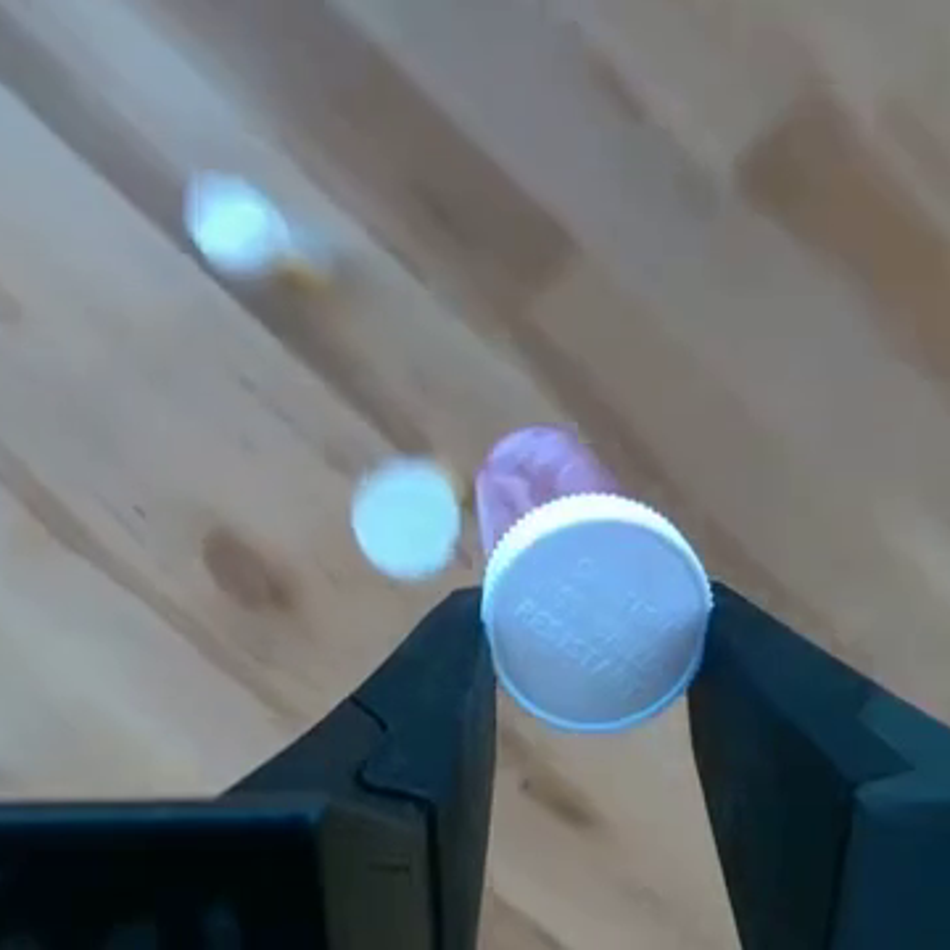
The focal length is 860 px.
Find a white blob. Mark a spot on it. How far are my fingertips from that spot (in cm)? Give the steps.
Where the fingertips would meet: pixel (597, 622), depth ≈ 10.9 cm
White blob: pixel (407, 497), depth ≈ 21.6 cm
Forward = object depth - fingertip depth = 21.6 - 10.9 = 10.7 cm
Right of the fingertips ≈ -3.7 cm
Down from the fingertips ≈ -1.3 cm
Total distance = √(forward² + right² + down²) = √(10.7² + (-3.7)² + (-1.3)²) = 11.4 cm
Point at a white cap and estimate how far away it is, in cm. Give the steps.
Position in the image: (595, 584)
Opposite edges: (597, 494), (597, 729)
Span in the image = 729 - 494 = 235 px
True span ≈ 2.7 cm
Depth = focal length × true span / span in the image = 860 × 2.7 / 235 = 9.9 cm
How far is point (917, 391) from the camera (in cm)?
27.1
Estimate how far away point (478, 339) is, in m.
0.270
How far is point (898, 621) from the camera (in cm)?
28.0
